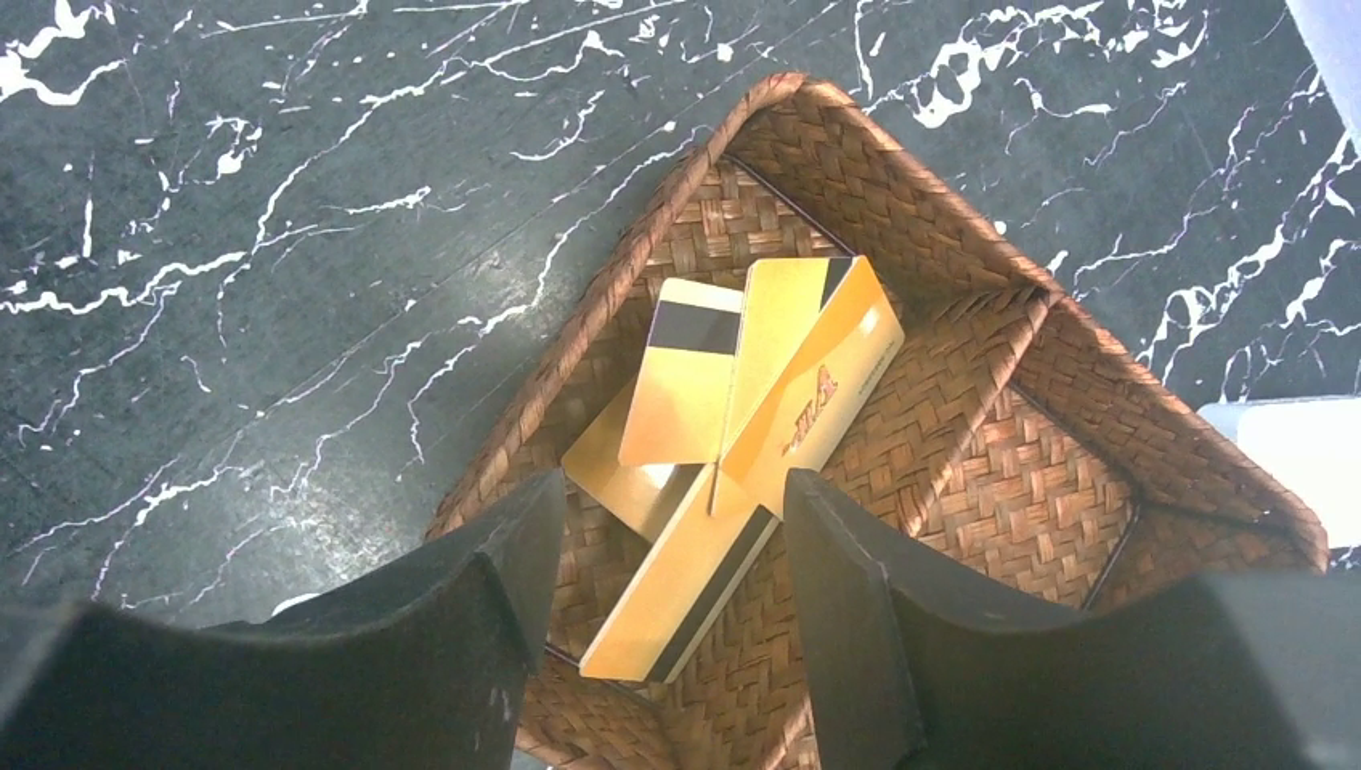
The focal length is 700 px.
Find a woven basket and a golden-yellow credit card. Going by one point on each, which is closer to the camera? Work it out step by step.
Woven basket: pixel (1023, 453), depth ~ 29.9 cm
Golden-yellow credit card: pixel (673, 429), depth ~ 20.1 cm
Comparison: 20.1 < 29.9
Answer: golden-yellow credit card
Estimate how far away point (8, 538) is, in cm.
20.9
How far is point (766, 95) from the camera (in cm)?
18.1
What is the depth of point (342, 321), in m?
0.230
